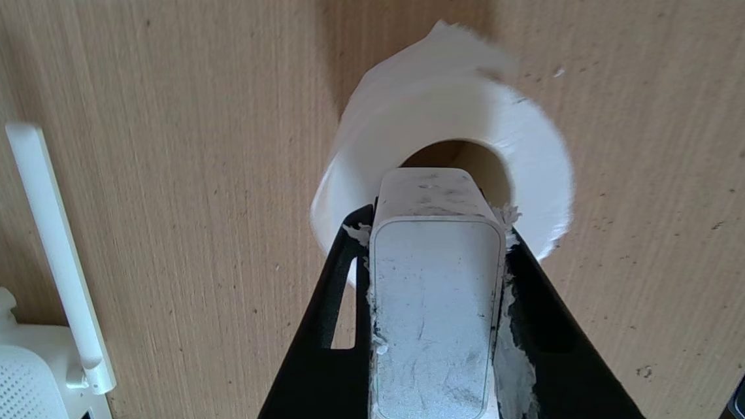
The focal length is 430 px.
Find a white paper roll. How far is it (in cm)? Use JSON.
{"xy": [455, 117], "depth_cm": 13.7}
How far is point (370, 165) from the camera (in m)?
0.14
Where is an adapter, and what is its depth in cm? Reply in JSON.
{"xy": [435, 314], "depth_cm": 10.8}
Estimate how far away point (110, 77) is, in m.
0.23
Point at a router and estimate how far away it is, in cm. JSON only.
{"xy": [10, 392], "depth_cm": 28.6}
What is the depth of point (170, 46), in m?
0.22
